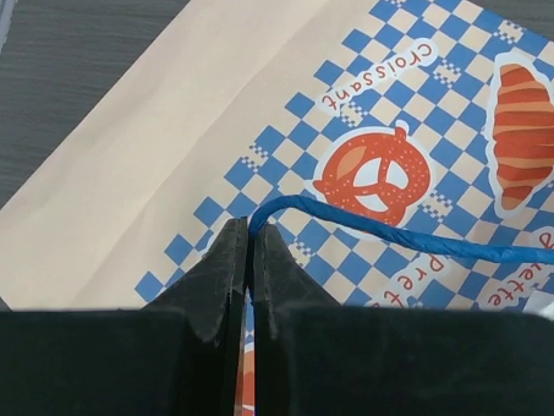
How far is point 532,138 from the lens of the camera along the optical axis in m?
0.232

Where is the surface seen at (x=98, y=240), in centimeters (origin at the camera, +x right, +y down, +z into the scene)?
(-9.5, 1.7, 25.2)

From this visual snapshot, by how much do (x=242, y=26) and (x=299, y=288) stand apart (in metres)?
0.217

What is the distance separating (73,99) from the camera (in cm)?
43.7

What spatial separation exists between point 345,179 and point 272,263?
0.454ft

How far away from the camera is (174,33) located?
0.927 ft

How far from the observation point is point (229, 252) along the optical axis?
0.114m

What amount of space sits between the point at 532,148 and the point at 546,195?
0.023m

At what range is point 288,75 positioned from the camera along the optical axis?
25.6 centimetres

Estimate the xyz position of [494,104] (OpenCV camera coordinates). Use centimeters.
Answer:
(10.8, -5.2, 23.9)

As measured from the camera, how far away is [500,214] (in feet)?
0.745

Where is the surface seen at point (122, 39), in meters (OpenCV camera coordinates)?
(-0.148, -0.162, 0.444)

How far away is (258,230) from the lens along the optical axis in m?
0.133

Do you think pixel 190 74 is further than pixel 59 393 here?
Yes

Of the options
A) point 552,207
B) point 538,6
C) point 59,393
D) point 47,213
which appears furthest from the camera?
point 538,6

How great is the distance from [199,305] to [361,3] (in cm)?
23.1

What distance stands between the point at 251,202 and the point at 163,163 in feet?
0.183

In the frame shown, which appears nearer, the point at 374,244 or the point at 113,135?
the point at 374,244

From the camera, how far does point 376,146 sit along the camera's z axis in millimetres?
240

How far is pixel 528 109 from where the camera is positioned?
0.774 ft

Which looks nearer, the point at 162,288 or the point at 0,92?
the point at 162,288

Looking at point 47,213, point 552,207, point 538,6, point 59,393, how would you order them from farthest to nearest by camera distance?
point 538,6 → point 47,213 → point 552,207 → point 59,393

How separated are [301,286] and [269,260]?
0.69 inches
